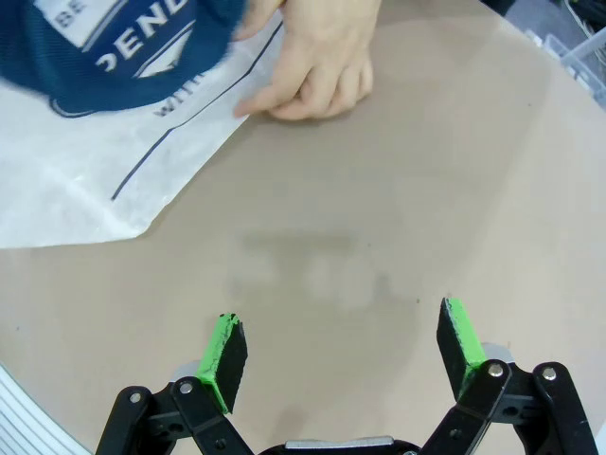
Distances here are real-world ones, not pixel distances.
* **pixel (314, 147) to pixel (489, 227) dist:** 16.9 cm
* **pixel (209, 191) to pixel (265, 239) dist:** 5.7 cm
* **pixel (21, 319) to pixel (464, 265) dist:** 40.3 cm
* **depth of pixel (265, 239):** 25.7 cm
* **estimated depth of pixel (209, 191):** 25.6 cm
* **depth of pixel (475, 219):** 27.5 cm
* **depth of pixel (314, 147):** 26.7 cm
